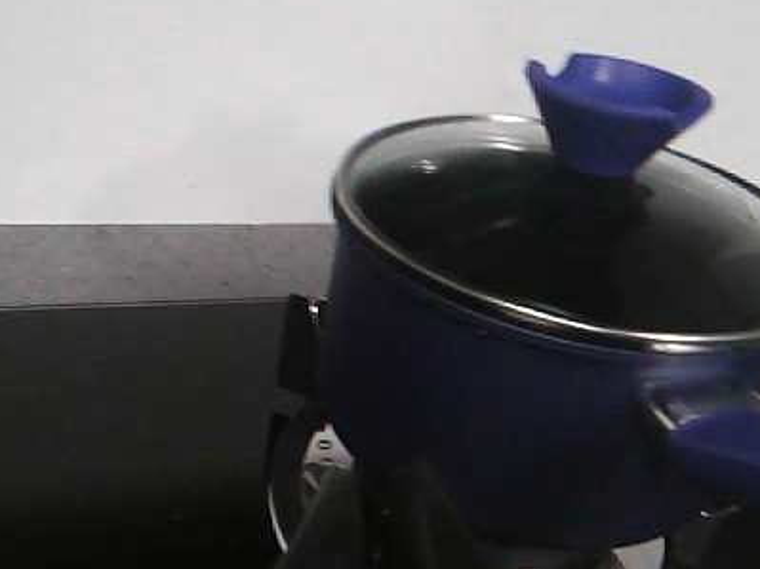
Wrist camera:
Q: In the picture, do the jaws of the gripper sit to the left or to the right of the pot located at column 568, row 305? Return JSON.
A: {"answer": "left"}
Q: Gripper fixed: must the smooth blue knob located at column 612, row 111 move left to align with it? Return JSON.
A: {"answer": true}
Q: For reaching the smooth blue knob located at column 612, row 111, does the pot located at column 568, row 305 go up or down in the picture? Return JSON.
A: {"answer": "up"}
